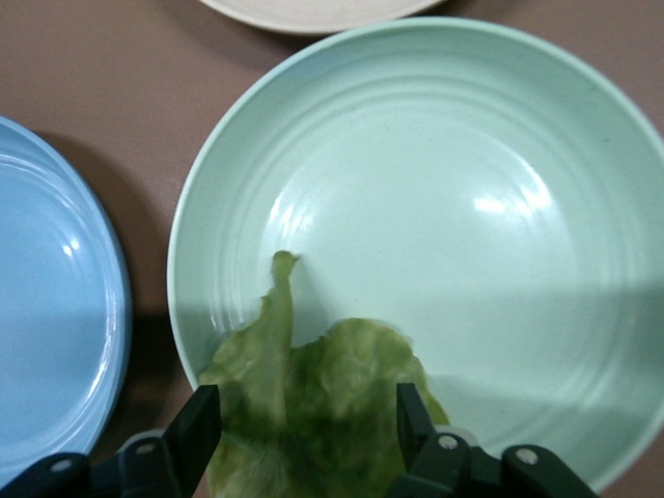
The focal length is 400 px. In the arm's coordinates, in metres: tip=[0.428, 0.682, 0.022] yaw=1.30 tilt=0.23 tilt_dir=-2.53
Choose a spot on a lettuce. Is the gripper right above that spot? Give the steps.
Lettuce: pixel (309, 410)
Going straight down, the gripper lands at: (308, 396)
Offset right in the picture ≈ 0.003 m
Offset up in the picture ≈ -0.002 m
Picture right, in the arm's axes = (cos(yaw), sin(yaw)) = (cos(1.30), sin(1.30)) = (0.267, 0.964)
Picture up, in the arm's axes = (-sin(yaw), cos(yaw)) = (-0.964, 0.267)
Move = offset right * picture right + offset up * picture up = 0.003 * (0.267, 0.964) + (-0.002) * (-0.964, 0.267) = (0.003, 0.002) m
New position = tip + move = (0.428, 0.682) + (0.003, 0.002) = (0.431, 0.684) m
Length of the move = sqrt(0.003^2 + 0.002^2) = 0.004 m
Lined up (within 0.02 m)? 0.004 < 0.02, so yes
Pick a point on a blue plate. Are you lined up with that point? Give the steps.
Blue plate: pixel (65, 310)
Going straight down, the gripper lands at: (308, 396)
Offset right in the picture ≈ -0.136 m
Offset up in the picture ≈ 0.032 m
Picture right, in the arm's axes = (cos(yaw), sin(yaw)) = (cos(1.30), sin(1.30)) = (0.267, 0.964)
Picture up, in the arm's axes = (-sin(yaw), cos(yaw)) = (-0.964, 0.267)
Move = offset right * picture right + offset up * picture up = -0.136 * (0.267, 0.964) + 0.032 * (-0.964, 0.267) = (-0.067, -0.123) m
New position = tip + move = (0.428, 0.682) + (-0.067, -0.123) = (0.361, 0.559) m
Length of the move = sqrt((-0.067)^2 + (-0.123)^2) = 0.140 m
Lined up (within 0.02 m)? 0.140 >= 0.02, so no
